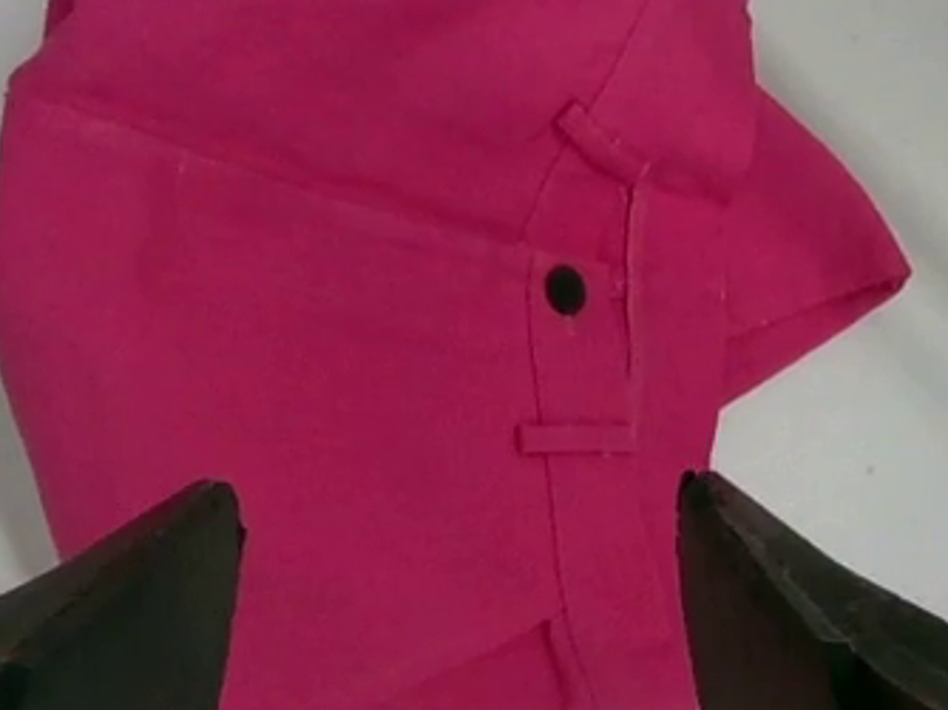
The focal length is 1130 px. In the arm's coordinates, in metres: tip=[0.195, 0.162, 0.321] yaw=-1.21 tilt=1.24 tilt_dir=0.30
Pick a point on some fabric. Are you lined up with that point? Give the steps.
Fabric: at (412, 211)
Spot straight below the gripper: (344, 677)
Offset right in the image ≈ 0.017 m
Offset up in the image ≈ 0.169 m
Image right, in the arm's axes = (cos(yaw), sin(yaw)) = (cos(-1.21), sin(-1.21)) = (0.353, -0.936)
Image up, in the arm's axes = (-sin(yaw), cos(yaw)) = (0.936, 0.353)
Move = offset right × image right + offset up × image up = 0.017 × (0.353, -0.936) + 0.169 × (0.936, 0.353) = (0.164, 0.044) m
New position = tip + move = (0.195, 0.162) + (0.164, 0.044) = (0.359, 0.206) m
Length of the move = √(0.164² + 0.044²) = 0.170 m
Lined up (within 0.02 m)? 0.170 ≥ 0.02, so no
